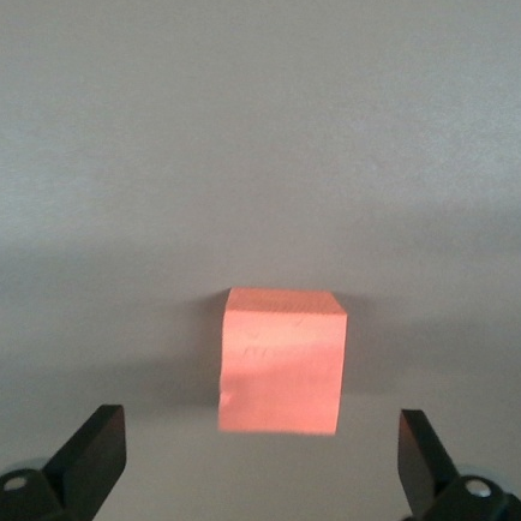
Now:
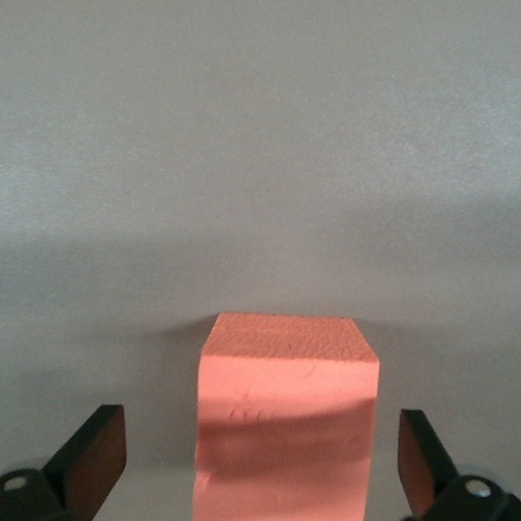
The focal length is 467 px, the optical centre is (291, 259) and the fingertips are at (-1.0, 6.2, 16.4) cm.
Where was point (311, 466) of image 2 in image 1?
[301, 387]
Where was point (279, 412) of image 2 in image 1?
[279, 349]
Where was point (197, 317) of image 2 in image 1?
[213, 291]
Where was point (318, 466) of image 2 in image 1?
[306, 387]
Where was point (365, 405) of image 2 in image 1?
[337, 343]
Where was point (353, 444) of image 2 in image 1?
[329, 371]
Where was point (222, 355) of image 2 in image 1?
[239, 311]
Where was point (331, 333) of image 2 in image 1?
[314, 300]
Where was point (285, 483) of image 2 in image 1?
[283, 399]
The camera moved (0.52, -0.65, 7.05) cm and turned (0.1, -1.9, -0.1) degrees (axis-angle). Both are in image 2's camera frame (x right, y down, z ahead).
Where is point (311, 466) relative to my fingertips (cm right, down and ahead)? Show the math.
Same point in image 1: (301, 387)
Lens distortion: small
With the camera's turn undone = (301, 387) rotated by (-0.1, 1.9, 0.1) degrees = (316, 388)
Disparity in y = 388 - 466 = -78 px
Pixels from centre = 388 - 259 = 129 px
Depth = (focal length * move down - pixels from centre * move ahead) / disparity = (467 * (-0.65) - 129 * 7.05) / (-78) = (-303.55 - 909.45) / (-78) = -1213 / (-78) = 15.6 cm
Right of the camera = (x - centre x) * depth / focal length = (311 - 291) * 15.6 / 467 = 0.7 cm
Down from the camera = (y - centre y) * depth / focal length = (466 - 259) * 15.6 / 467 = 6.9 cm
Offset = (right, down, depth) - fingertips = (0.7, 6.9, 15.6) - (-1.0, 6.2, 16.4) = (1.7, 0.7, -0.8) cm
If I closed now, would that point be between the fingertips? yes
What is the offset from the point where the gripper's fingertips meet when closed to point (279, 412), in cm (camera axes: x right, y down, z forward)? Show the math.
Same point in image 1: (279, 349)
Lens distortion: small
With the camera's turn undone = (279, 349) rotated by (-0.1, 1.9, 0.1) degrees = (294, 350)
Disparity in y = 350 - 412 = -62 px
Pixels from centre = 350 - 259 = 91 px
Depth = (focal length * move down - pixels from centre * move ahead) / disparity = (467 * (-0.65) - 91 * 7.05) / (-62) = (-303.55 - 641.55) / (-62) = -945.1 / (-62) = 15.2 cm
Right of the camera = (x - centre x) * depth / focal length = (279 - 291) * 15.2 / 467 = -0.4 cm
Down from the camera = (y - centre y) * depth / focal length = (412 - 259) * 15.2 / 467 = 5.0 cm
Offset = (right, down, depth) - fingertips = (-0.4, 5.0, 15.2) - (-1.0, 6.2, 16.4) = (0.6, -1.2, -1.2) cm
If I closed now, would that point be between the fingertips? maybe
